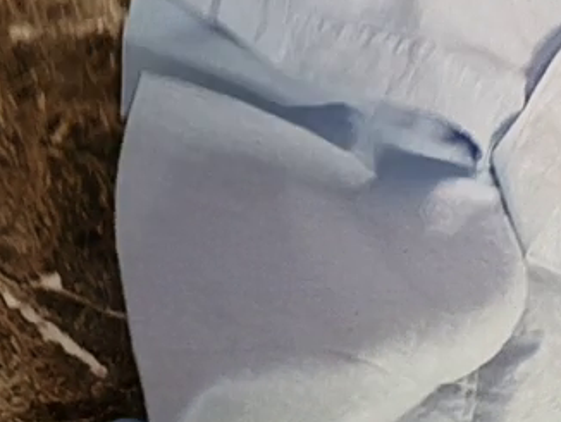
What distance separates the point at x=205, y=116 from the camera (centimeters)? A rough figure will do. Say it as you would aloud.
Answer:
Twenty-one centimetres.
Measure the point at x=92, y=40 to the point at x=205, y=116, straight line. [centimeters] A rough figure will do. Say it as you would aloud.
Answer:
Five centimetres.
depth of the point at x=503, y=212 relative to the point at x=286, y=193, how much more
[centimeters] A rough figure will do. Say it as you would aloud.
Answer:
Five centimetres.
